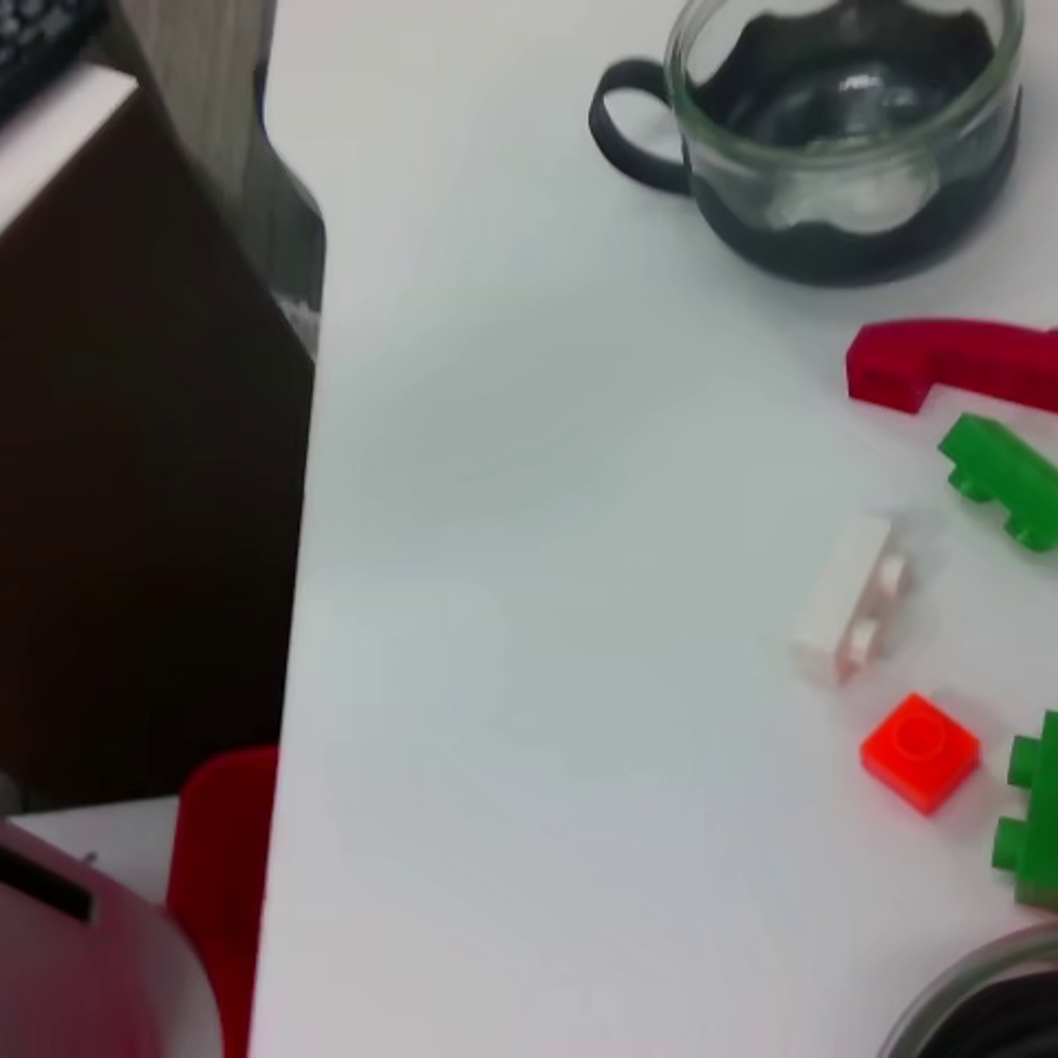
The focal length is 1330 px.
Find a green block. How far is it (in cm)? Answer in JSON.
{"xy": [1054, 512], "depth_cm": 26.0}
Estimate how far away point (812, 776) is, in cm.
25.9
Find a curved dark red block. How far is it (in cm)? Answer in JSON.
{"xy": [1039, 369], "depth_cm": 27.7}
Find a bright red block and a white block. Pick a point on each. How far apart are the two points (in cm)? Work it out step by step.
Bright red block: at (922, 754), depth ≈ 24.6 cm
White block: at (862, 578), depth ≈ 26.2 cm
Offset across the image ≈ 3.3 cm
Depth offset = 26.2 − 24.6 = 1.6 cm
Distance = √(offset across the image² + depth offset²) = √(3.3² + 1.6²) = 3.7 cm
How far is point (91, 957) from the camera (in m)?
0.65
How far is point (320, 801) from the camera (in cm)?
28.5
